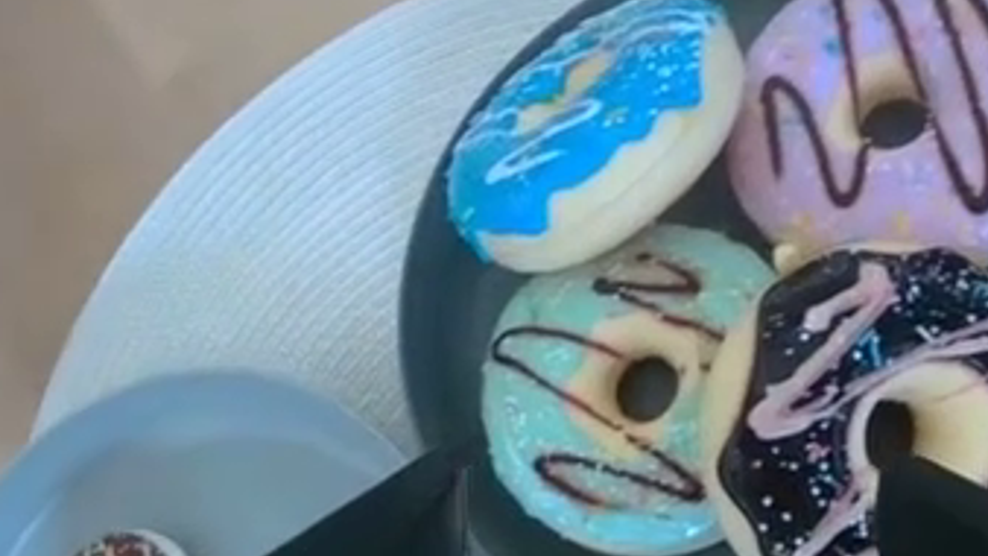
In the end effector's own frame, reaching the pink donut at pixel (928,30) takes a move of 0.071 m to the right, 0.051 m up and 0.148 m forward.
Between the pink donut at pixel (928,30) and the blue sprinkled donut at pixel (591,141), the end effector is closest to the blue sprinkled donut.
